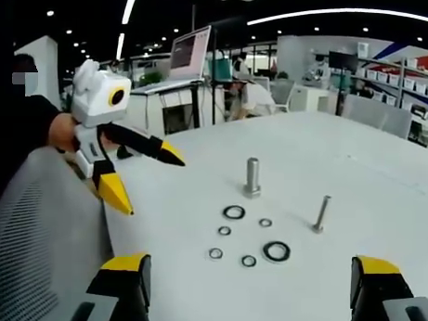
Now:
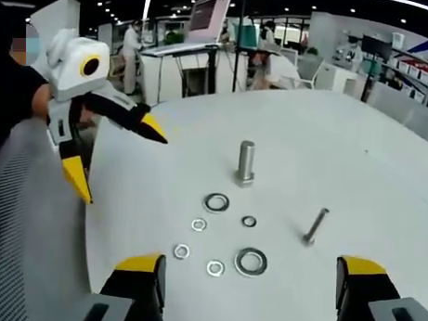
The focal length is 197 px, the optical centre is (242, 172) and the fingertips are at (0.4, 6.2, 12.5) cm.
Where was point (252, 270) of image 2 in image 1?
[279, 257]
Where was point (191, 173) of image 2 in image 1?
[206, 192]
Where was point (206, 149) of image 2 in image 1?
[213, 172]
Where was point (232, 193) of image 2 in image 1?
[245, 203]
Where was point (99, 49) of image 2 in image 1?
[124, 81]
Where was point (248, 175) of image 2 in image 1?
[256, 187]
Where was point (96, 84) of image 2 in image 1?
[118, 115]
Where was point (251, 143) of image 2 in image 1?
[255, 159]
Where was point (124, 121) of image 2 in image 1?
[144, 149]
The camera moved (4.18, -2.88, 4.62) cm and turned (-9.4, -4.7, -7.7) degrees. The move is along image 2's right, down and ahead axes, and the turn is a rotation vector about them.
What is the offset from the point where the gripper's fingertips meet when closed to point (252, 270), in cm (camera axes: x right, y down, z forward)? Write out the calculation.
Match in image 1: (279, 257)
Lens distortion: large, but it mostly cancels out here
Corrected for the turn = (279, 257) rotated by (9.4, 4.7, 7.7) degrees = (284, 227)
Shift in y = 227 − 270 = -43 px
Pixels from centre = 227 − 172 = 55 px
Depth = (focal length × move down − pixels from centre × move ahead) ÷ shift = (197 × (-2.88) − 55 × 4.62) ÷ (-43) = (-567.36 − 254.1) ÷ (-43) = -821.46 ÷ (-43) = 19.1 cm
Right of the camera ≈ 1.1 cm
Down from the camera ≈ 10.4 cm
From the fingertips = (right, down, depth) − fingertips = (1.1, 10.4, 19.1) − (0.4, 6.2, 12.5) = (0.7, 4.2, 6.6) cm
Between the fingers? no
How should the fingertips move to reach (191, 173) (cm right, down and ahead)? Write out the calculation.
Match in image 1: (206, 192)
Lens distortion: small
Corrected for the turn = (206, 192) rotated by (9.4, 4.7, 7.7) degrees = (222, 156)
Shift in x = 222 − 191 = 31 px
Pixels from centre = 222 − 242 = -20 px
Depth = (focal length × move right − pixels from centre × move ahead) ÷ shift = (197 × 4.18 − (-20) × 4.62) ÷ 31 = (823.46 − (-92.4)) ÷ 31 = 915.86 ÷ 31 = 29.5 cm
Right of the camera ≈ -7.8 cm
Down from the camera ≈ 0.2 cm
From the fingertips = (right, down, depth) − fingertips = (-7.8, 0.2, 29.5) − (0.4, 6.2, 12.5) = (-8.2, -6.0, 17.0) cm
Between the fingers? no
